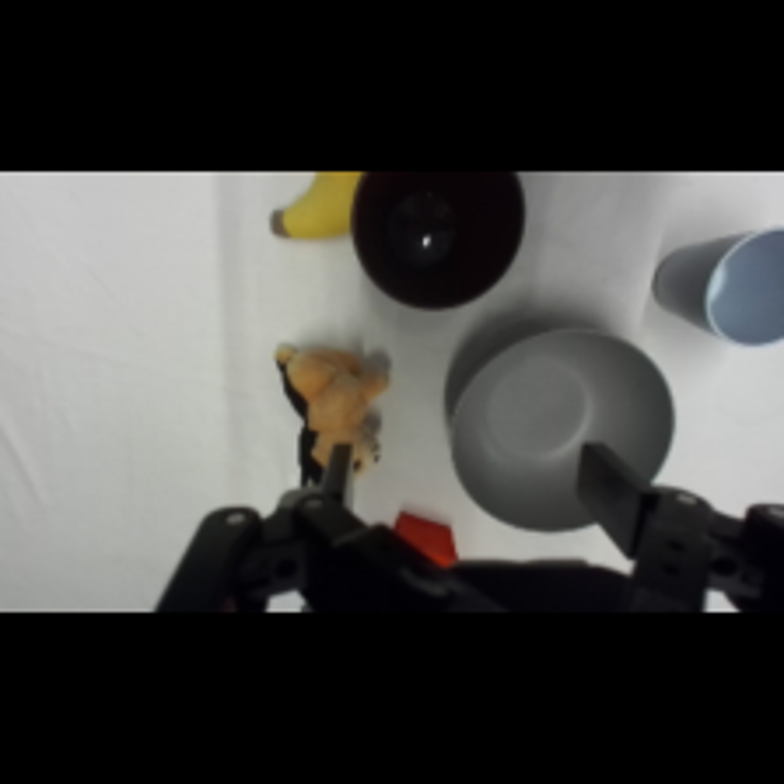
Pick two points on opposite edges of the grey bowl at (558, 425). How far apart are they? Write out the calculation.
Real span ~ 17.7 cm
Edge pixels: (468, 493), (649, 362)
Apparent span = sqrt((649 - 468)**2 + (493 - 362)**2) = 223 px
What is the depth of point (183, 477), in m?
0.43
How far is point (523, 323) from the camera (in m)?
0.38
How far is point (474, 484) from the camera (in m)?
0.37
